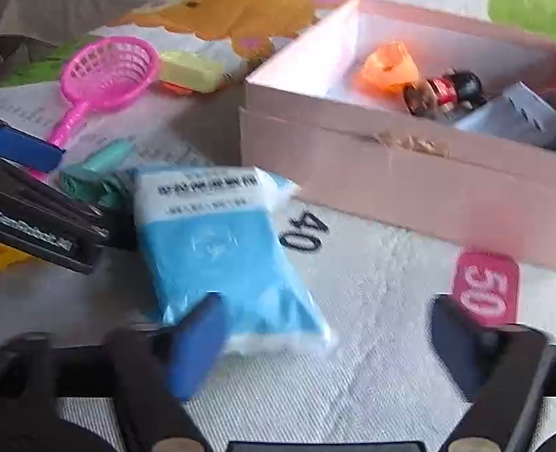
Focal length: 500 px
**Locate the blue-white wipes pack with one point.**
(x=219, y=248)

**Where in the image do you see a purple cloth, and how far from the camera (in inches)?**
I can't answer that: there isn't a purple cloth in the photo.

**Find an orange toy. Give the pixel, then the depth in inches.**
(x=389, y=67), 15.2 in

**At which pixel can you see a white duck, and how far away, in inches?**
This photo doesn't show any white duck.

